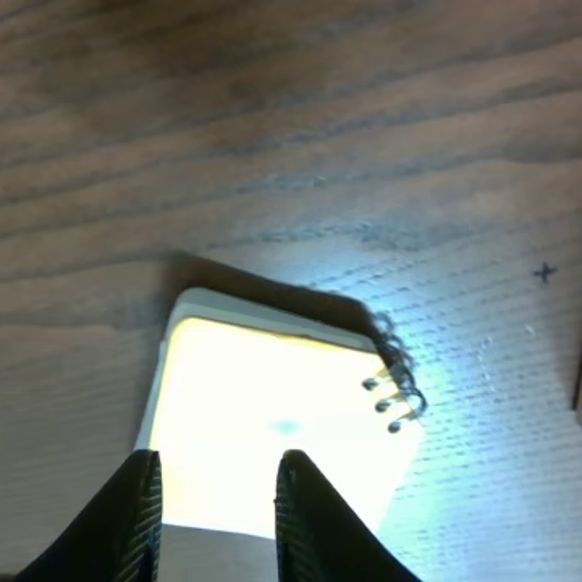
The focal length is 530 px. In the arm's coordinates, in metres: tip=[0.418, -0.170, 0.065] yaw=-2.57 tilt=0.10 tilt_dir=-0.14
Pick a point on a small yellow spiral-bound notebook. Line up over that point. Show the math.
Small yellow spiral-bound notebook: pixel (272, 385)
Spot straight below the gripper: (226, 337)
Offset right in the image: about 0.014 m
Offset up in the image: about -0.016 m
Image right, in the arm's axes = (cos(yaw), sin(yaw)) = (cos(-2.57), sin(-2.57)) = (-0.841, -0.541)
Image up, in the arm's axes = (-sin(yaw), cos(yaw)) = (0.541, -0.841)
Move = offset right * image right + offset up * image up = 0.014 * (-0.841, -0.541) + (-0.016) * (0.541, -0.841) = (-0.020, 0.006) m
Target = tip + move = (0.418, -0.170) + (-0.020, 0.006) = (0.398, -0.164) m
Distance to move = sqrt((-0.020)^2 + 0.006^2) = 0.021 m
Lined up to begin with (within 0.02 m)? 0.021 >= 0.02, so no
